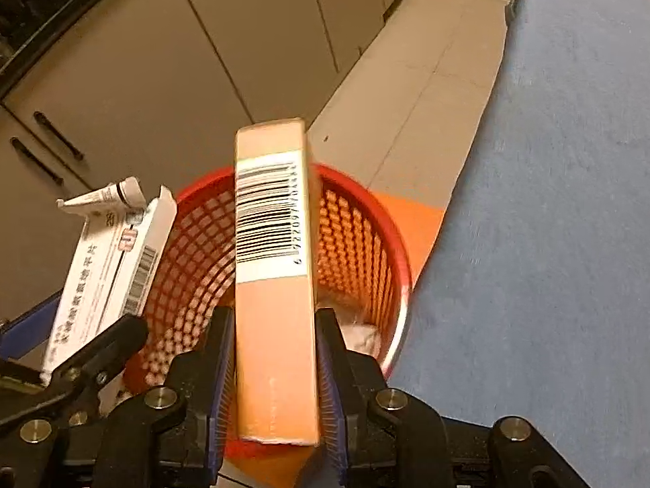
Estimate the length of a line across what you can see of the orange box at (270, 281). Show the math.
Actual size ~ 2.3 cm
Edge pixels: (235, 282), (314, 281)
Apparent size = sqrt((314 - 235)**2 + (282 - 281)**2) = 79 px
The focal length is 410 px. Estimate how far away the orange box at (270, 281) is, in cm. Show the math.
Distance from the camera = focal length * actual size / apparent size = 410 * 2.3 / 79 = 11.9 cm
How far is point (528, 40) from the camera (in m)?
0.29
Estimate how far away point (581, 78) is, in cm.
25.9
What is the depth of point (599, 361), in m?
0.17
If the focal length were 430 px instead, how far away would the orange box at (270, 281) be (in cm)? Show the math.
Distance from the camera = focal length * actual size / apparent size = 430 * 2.3 / 79 = 12.5 cm
